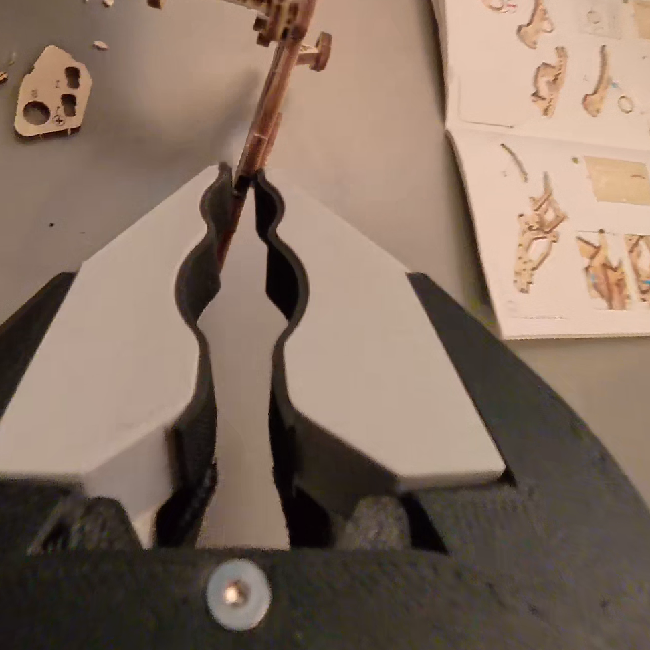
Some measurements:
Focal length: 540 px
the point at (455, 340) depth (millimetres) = 88
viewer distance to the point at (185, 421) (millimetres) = 71
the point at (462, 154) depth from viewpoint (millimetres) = 220
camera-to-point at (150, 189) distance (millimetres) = 165
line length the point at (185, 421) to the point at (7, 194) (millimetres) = 118
